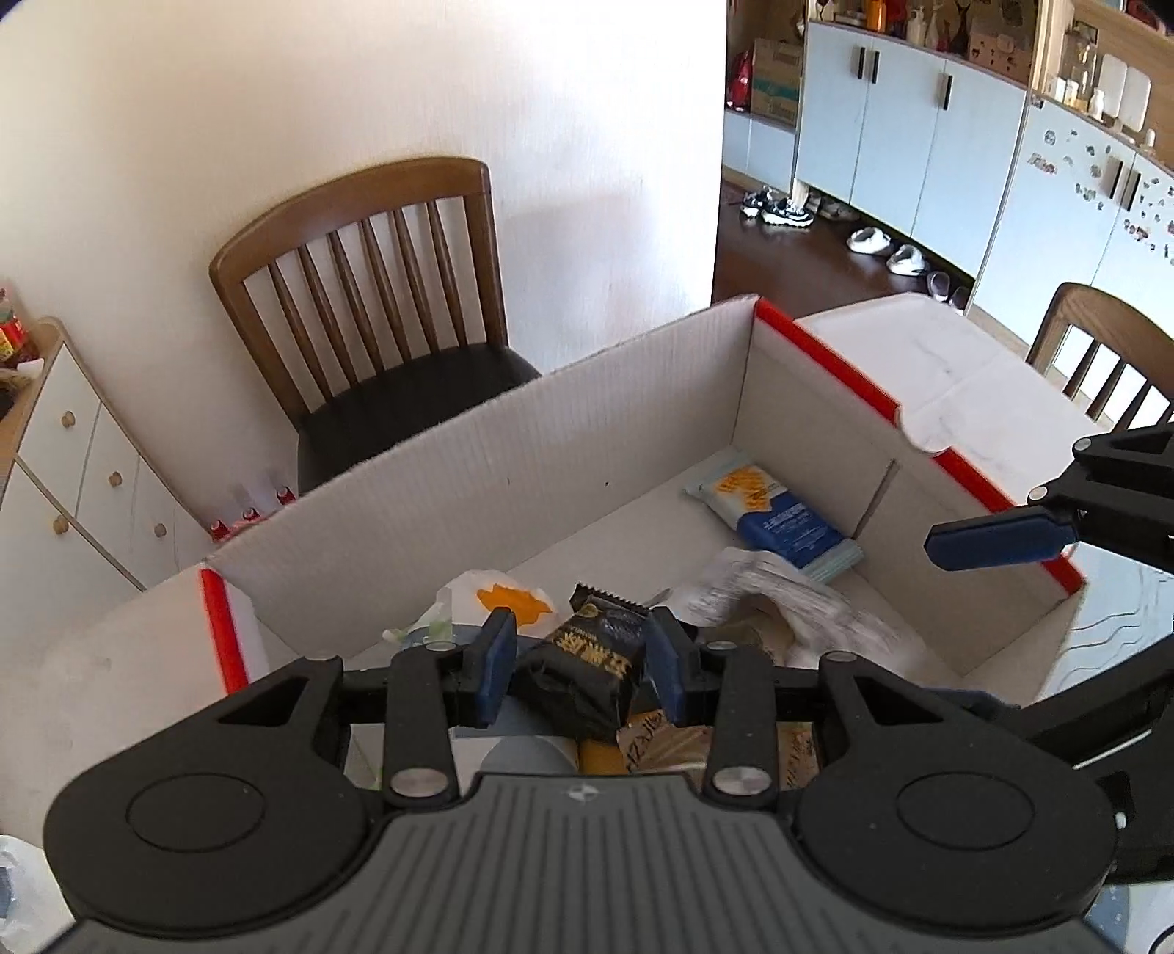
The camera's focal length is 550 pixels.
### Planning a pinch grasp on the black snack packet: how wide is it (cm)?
3.9

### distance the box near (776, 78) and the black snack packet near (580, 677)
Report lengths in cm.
267.2

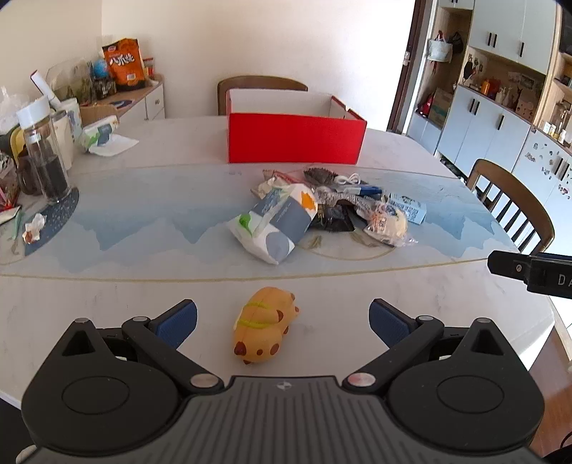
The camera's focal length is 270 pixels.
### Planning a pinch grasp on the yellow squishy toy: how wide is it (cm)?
4.4

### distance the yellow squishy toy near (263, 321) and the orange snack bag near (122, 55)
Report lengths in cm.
122.8

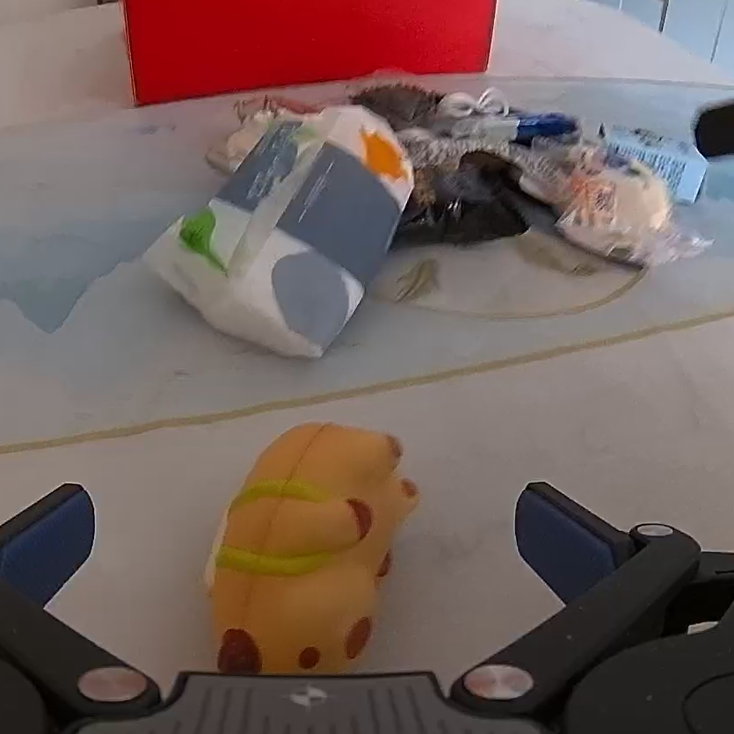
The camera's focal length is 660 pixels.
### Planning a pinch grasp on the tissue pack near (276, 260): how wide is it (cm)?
6.9

